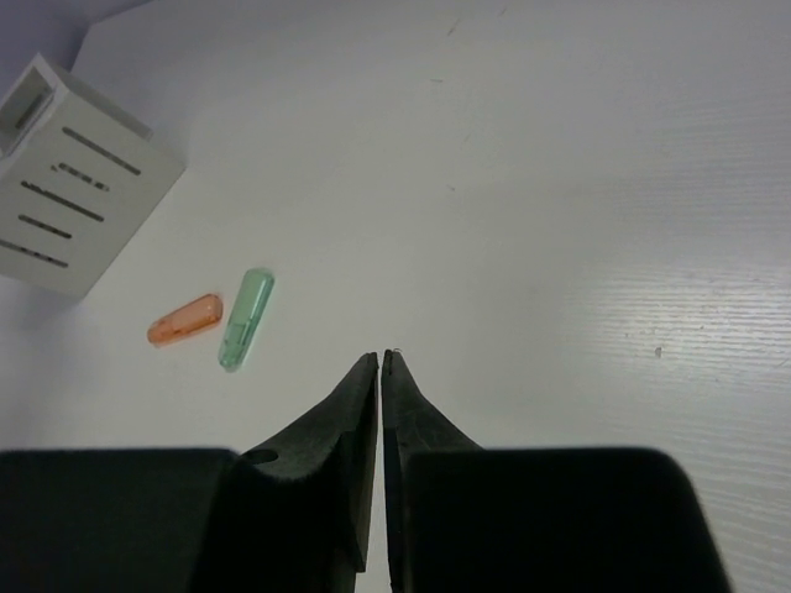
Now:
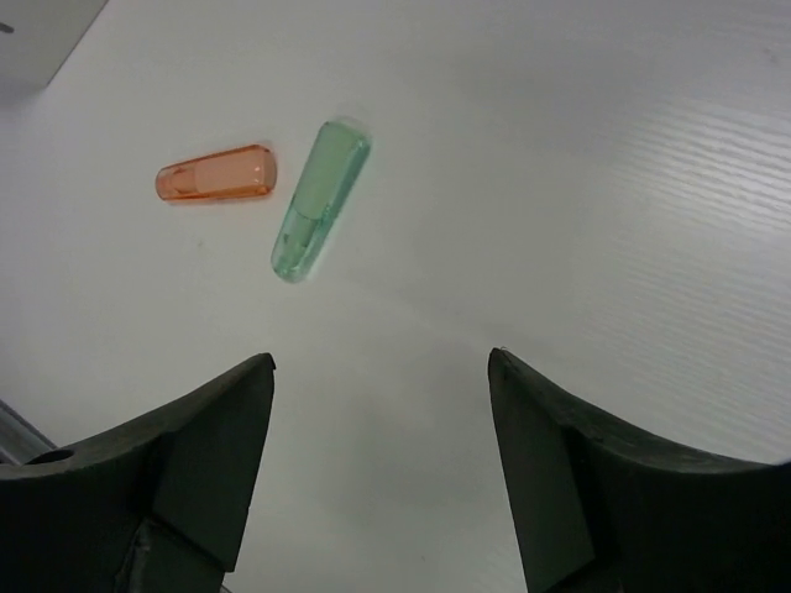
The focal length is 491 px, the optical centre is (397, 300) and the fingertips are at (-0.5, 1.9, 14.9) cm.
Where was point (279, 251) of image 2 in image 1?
[223, 351]
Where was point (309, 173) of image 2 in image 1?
[239, 300]
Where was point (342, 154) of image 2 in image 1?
[257, 284]
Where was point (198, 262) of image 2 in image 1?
[172, 377]
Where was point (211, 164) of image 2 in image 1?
[181, 312]
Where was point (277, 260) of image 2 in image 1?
[221, 356]
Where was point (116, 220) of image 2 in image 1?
[119, 367]
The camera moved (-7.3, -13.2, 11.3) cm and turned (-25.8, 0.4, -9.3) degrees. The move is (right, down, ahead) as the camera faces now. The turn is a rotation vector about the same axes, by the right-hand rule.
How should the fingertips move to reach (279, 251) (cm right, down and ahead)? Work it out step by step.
Match in image 1: (223, 351)
Lens distortion: small
Corrected for the turn = (223, 351) rotated by (25.8, -0.4, 9.3) degrees = (219, 91)
Parallax in y = 91 - 251 = -160 px
Pixels from centre = 91 - 300 = -209 px
Depth = (focal length * move down - pixels from centre * move ahead) / parallax = (491 * (-13.2) - (-209) * 11.3) / (-160) = (-6481.2 - (-2361.7)) / (-160) = -4119.5 / (-160) = 25.7 cm
Right of the camera = (x - centre x) * depth / focal length = (279 - 397) * 25.7 / 491 = -6.2 cm
Down from the camera = (y - centre y) * depth / focal length = (251 - 300) * 25.7 / 491 = -2.6 cm
From the fingertips = (right, down, depth) - fingertips = (-6.2, -2.6, 25.7) - (-0.5, 1.9, 14.9) = (-5.7, -4.5, 10.8) cm
Between the fingers? no
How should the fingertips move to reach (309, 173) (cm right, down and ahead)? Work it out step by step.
Match in image 1: (239, 300)
Lens distortion: small
Corrected for the turn = (239, 300) rotated by (25.8, -0.4, 9.3) degrees = (237, 32)
Parallax in y = 32 - 173 = -141 px
Pixels from centre = 32 - 300 = -268 px
Depth = (focal length * move down - pixels from centre * move ahead) / parallax = (491 * (-13.2) - (-268) * 11.3) / (-141) = (-6481.2 - (-3028.4)) / (-141) = -3452.8 / (-141) = 24.5 cm
Right of the camera = (x - centre x) * depth / focal length = (309 - 397) * 24.5 / 491 = -4.4 cm
Down from the camera = (y - centre y) * depth / focal length = (173 - 300) * 24.5 / 491 = -6.3 cm
From the fingertips = (right, down, depth) - fingertips = (-4.4, -6.3, 24.5) - (-0.5, 1.9, 14.9) = (-3.9, -8.2, 9.6) cm
Between the fingers? no
